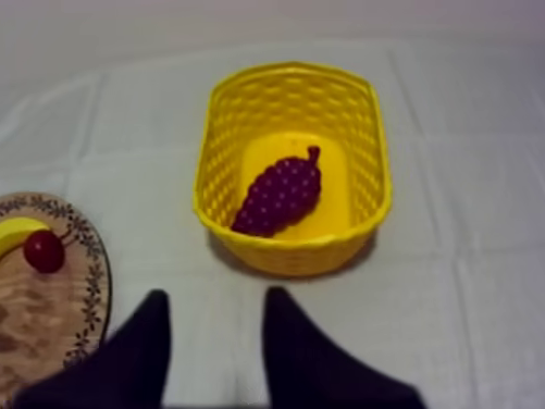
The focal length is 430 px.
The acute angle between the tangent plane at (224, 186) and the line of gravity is 17 degrees.
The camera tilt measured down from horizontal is 59 degrees.
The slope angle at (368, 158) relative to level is 80 degrees.
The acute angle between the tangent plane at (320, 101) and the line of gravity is 9 degrees.
